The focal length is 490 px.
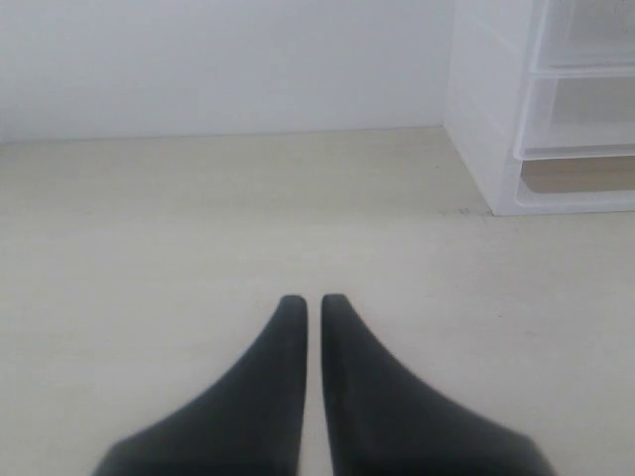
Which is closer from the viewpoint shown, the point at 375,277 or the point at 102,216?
the point at 375,277

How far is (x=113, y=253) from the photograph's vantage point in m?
0.460

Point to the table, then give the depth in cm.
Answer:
(198, 219), 50.1 cm

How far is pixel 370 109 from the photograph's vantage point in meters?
0.656

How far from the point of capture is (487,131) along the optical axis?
500 mm

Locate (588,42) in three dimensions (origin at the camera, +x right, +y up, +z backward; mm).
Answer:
(221, 141, -399)

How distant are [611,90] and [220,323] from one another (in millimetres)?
389

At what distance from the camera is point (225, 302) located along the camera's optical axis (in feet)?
1.294

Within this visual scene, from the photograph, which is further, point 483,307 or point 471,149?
point 471,149

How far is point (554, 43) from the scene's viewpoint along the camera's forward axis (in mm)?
392

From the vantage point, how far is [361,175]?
1.853 feet

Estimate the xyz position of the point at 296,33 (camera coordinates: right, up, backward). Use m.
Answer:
(-0.024, 0.225, -0.604)

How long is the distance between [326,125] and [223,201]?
21.1 centimetres

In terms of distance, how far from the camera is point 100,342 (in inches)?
14.43

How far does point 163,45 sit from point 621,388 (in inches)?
23.08

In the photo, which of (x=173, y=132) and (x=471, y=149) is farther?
(x=173, y=132)

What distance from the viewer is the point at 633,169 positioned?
527 millimetres

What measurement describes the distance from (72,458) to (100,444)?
16 millimetres
